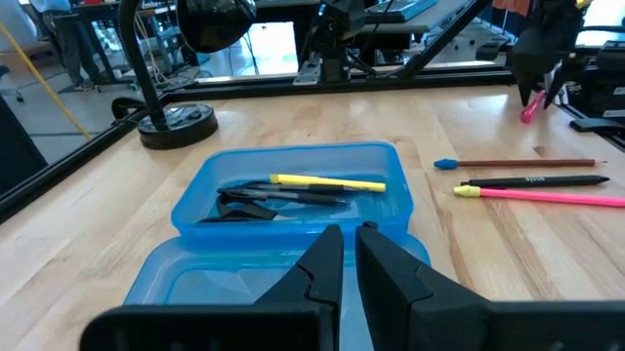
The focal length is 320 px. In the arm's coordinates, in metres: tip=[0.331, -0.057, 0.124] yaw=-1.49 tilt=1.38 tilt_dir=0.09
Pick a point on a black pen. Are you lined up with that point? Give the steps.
Black pen: at (569, 180)
Going straight down, the gripper lands: below the image
Error right in the image ≈ 0.245 m
Error up in the image ≈ 0.192 m
Image right, in the arm's axes = (cos(yaw), sin(yaw)) = (cos(-1.49), sin(-1.49)) = (0.081, -0.997)
Image up, in the arm's axes = (-sin(yaw), cos(yaw)) = (0.997, 0.081)
Move = error right × image right + error up × image up = 0.245 × (0.081, -0.997) + 0.192 × (0.997, 0.081) = (0.211, -0.229) m
Goal = tip + move = (0.331, -0.057) + (0.211, -0.229) = (0.542, -0.286) m
Length of the move = √(0.211² + (-0.229)²) = 0.311 m
Lined up (within 0.02 m)? 0.311 ≥ 0.02, so no
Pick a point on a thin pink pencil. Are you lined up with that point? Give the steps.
Thin pink pencil: at (470, 191)
Going straight down, the gripper lands: below the image
Error right in the image ≈ 0.142 m
Error up in the image ≈ 0.187 m
Image right, in the arm's axes = (cos(yaw), sin(yaw)) = (cos(-1.49), sin(-1.49)) = (0.081, -0.997)
Image up, in the arm's axes = (-sin(yaw), cos(yaw)) = (0.997, 0.081)
Move = error right × image right + error up × image up = 0.142 × (0.081, -0.997) + 0.187 × (0.997, 0.081) = (0.198, -0.126) m
Goal = tip + move = (0.331, -0.057) + (0.198, -0.126) = (0.529, -0.183) m
Length of the move = √(0.198² + (-0.126)²) = 0.235 m
Lined up (within 0.02 m)? 0.235 ≥ 0.02, so no
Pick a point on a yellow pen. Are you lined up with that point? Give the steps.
Yellow pen: at (278, 178)
Going straight down, the gripper lands: below the image
Error right in the image ≈ -0.059 m
Error up in the image ≈ 0.227 m
Image right, in the arm's axes = (cos(yaw), sin(yaw)) = (cos(-1.49), sin(-1.49)) = (0.081, -0.997)
Image up, in the arm's axes = (-sin(yaw), cos(yaw)) = (0.997, 0.081)
Move = error right × image right + error up × image up = -0.059 × (0.081, -0.997) + 0.227 × (0.997, 0.081) = (0.222, 0.077) m
Goal = tip + move = (0.331, -0.057) + (0.222, 0.077) = (0.553, 0.020) m
Length of the move = √(0.222² + 0.077²) = 0.235 m
Lined up (within 0.02 m)? 0.235 ≥ 0.02, so no
